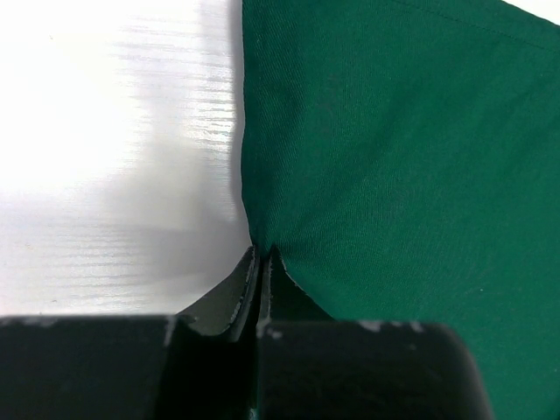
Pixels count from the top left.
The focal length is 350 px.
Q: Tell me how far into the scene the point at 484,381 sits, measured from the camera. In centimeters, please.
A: 22.3 centimeters
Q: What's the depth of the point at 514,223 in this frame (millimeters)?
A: 192 millimeters
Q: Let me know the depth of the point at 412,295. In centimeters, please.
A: 18.6 centimeters
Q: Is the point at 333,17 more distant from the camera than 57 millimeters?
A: Yes
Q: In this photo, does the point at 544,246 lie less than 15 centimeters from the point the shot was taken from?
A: No
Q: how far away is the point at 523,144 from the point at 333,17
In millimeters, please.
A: 122 millimeters
